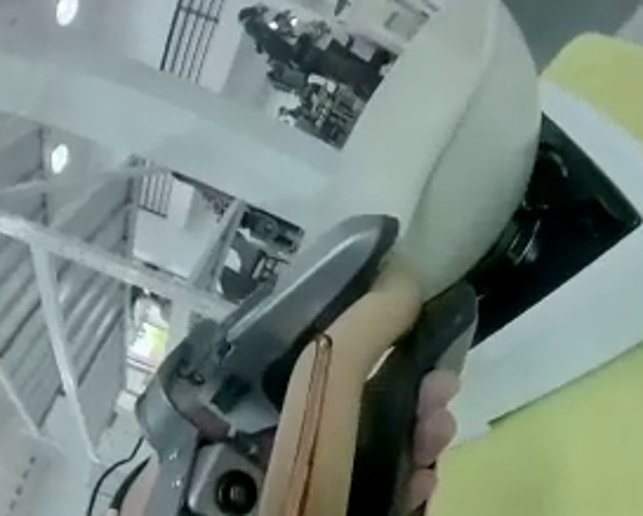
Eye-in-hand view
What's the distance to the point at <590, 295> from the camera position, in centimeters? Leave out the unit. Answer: 17.6
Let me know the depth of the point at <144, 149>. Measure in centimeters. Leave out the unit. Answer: 113.6
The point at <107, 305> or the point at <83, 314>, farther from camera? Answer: point at <107, 305>
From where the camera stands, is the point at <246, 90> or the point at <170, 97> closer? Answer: point at <170, 97>
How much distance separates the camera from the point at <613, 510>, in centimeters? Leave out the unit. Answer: 13.9
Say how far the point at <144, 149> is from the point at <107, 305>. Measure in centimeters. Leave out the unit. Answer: 83.0
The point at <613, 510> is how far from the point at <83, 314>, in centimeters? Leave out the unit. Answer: 159.3
